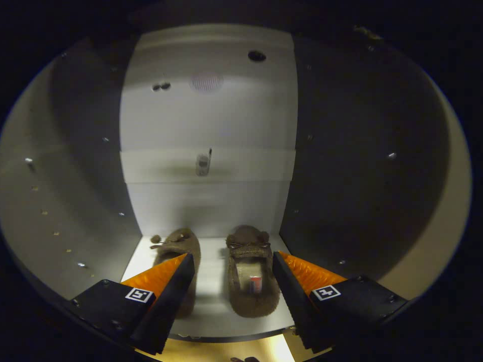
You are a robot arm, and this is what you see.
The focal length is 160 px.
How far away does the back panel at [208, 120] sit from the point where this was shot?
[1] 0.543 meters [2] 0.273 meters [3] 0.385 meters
2
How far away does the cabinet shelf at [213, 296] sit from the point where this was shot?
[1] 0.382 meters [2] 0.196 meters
2
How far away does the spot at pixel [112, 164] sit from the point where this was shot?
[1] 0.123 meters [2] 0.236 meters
2
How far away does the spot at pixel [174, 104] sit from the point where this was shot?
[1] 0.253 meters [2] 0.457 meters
1
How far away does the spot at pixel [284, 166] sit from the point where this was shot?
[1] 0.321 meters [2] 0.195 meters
1
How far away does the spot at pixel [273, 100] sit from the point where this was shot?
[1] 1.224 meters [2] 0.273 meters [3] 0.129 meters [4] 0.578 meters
2
